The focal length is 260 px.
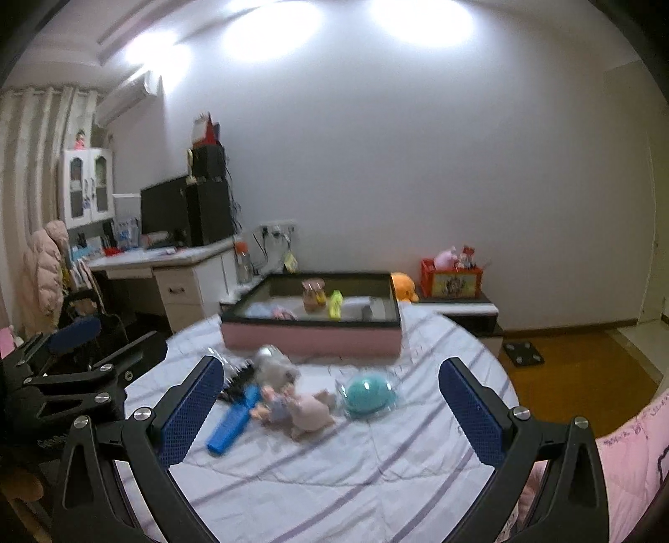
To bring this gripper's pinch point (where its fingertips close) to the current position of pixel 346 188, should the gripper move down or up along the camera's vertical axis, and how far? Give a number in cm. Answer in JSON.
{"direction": "up", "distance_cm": 58.2}

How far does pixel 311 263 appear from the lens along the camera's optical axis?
155.0 centimetres

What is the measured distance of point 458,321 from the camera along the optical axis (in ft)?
3.718

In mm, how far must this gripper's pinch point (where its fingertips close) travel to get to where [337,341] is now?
230

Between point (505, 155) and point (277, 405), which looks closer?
point (277, 405)

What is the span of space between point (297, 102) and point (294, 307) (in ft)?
4.380

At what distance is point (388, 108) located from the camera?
117.3 centimetres

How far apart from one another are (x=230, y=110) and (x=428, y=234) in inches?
58.16

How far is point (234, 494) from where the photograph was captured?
15.5 cm

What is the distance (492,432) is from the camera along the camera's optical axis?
59mm

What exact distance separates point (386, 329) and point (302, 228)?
1237 mm

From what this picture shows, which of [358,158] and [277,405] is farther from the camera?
[358,158]

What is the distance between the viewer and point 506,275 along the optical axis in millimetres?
1358

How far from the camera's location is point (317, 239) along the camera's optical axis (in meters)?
1.494

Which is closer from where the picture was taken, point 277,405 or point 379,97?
point 277,405

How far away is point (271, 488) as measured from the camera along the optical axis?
6.54 inches

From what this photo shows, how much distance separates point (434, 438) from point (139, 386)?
38.2 centimetres

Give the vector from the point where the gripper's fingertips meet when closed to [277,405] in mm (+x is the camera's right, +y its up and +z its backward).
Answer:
(-53, -84, -107)

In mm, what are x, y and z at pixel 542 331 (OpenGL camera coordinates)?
(1587, -341, -1403)

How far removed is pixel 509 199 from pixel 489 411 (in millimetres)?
1640

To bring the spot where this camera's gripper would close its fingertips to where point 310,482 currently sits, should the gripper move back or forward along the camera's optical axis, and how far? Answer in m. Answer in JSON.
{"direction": "forward", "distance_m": 0.045}

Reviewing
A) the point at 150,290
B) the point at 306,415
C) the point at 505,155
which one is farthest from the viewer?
the point at 150,290

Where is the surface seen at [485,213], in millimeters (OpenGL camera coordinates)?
(914, 427, -1270)

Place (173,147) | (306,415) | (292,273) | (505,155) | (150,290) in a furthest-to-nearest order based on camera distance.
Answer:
(150,290), (173,147), (505,155), (292,273), (306,415)

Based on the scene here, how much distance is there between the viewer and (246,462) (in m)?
0.191

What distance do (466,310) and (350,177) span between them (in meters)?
0.932

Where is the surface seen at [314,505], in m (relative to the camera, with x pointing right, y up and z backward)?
(-0.012, -0.176, -0.151)
